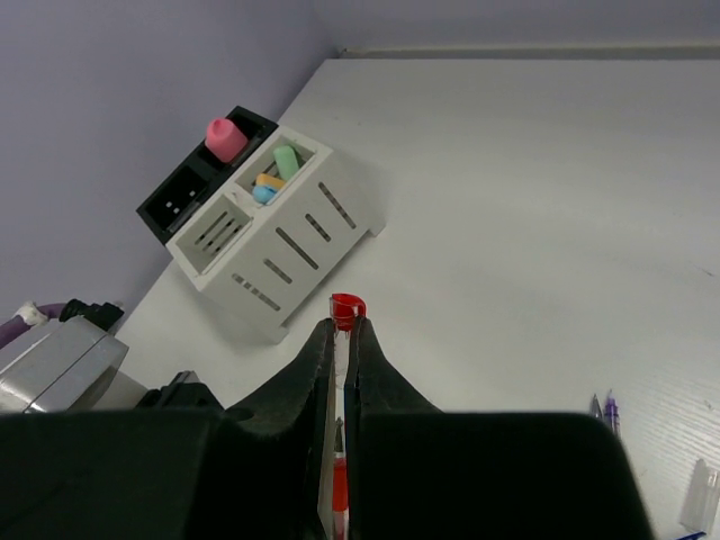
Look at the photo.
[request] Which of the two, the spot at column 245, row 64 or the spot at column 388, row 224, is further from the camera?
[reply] the spot at column 245, row 64
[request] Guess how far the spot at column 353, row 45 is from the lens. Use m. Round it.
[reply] 0.80 m
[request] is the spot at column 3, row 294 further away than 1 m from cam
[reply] no
